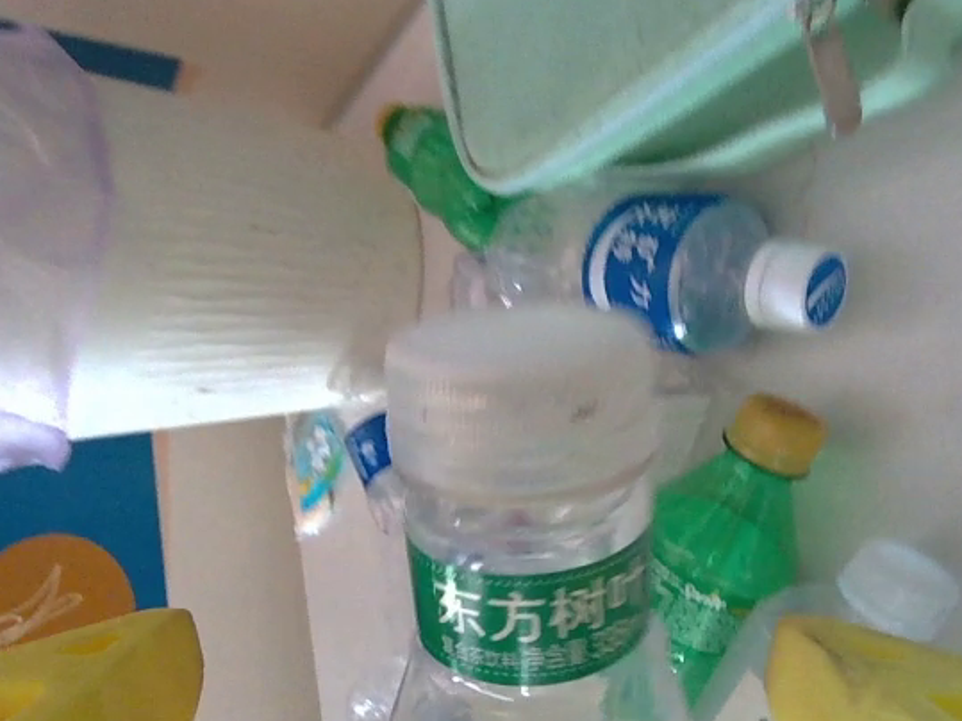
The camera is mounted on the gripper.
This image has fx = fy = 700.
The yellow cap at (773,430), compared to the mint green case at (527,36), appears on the right side in the image.
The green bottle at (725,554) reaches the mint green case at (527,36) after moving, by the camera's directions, 0.070m to the left, 0.196m up and 0.019m forward.
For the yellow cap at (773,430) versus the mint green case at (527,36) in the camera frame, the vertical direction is down.
